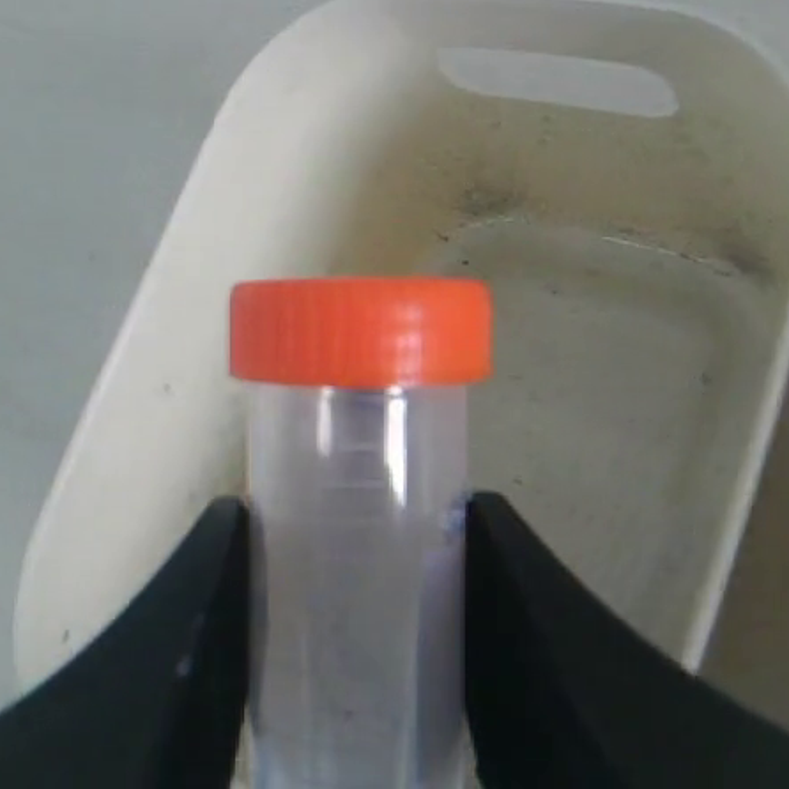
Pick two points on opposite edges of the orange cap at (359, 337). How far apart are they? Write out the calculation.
Actual size ≈ 1.2 cm
Edges: (359, 389), (360, 278)
Apparent size = sqrt((360 - 359)^2 + (389 - 278)^2) = 111 px
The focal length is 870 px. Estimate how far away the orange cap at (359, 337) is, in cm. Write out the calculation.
Distance from the camera = focal length * actual size / apparent size = 870 * 1.2 / 111 = 9.4 cm
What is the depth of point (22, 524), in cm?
44.8
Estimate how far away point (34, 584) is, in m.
0.253
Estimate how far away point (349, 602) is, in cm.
9.1
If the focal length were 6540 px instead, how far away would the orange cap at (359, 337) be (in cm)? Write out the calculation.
Distance from the camera = focal length * actual size / apparent size = 6540 * 1.2 / 111 = 70.7 cm
